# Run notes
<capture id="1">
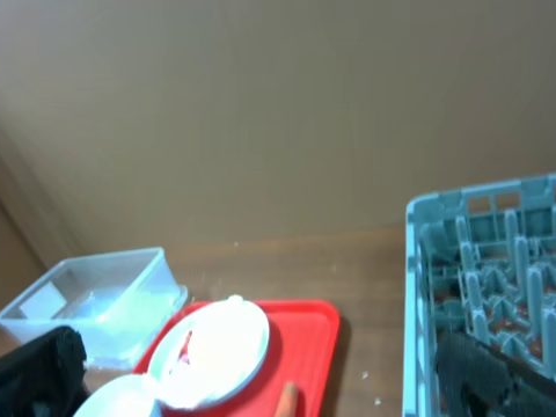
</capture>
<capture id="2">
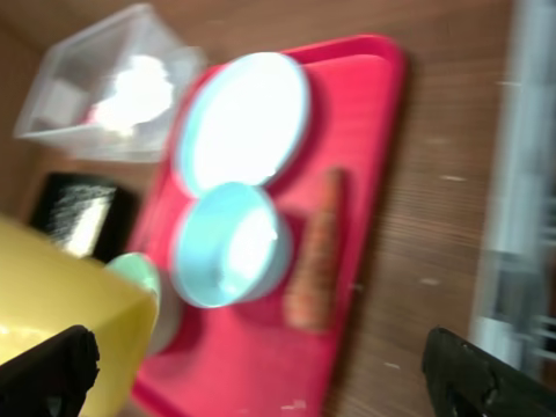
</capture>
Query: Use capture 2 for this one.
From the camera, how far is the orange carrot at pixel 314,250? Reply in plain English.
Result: Looks like 303 mm.
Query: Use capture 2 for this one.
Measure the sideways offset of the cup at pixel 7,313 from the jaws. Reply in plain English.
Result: Something like 106 mm to the left.
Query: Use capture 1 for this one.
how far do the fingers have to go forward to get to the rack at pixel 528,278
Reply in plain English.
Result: 222 mm from the fingertips.
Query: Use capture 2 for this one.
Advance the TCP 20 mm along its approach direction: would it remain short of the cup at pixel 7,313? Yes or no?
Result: Yes.
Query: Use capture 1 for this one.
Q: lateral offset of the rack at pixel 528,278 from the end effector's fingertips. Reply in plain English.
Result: That's 254 mm to the right.
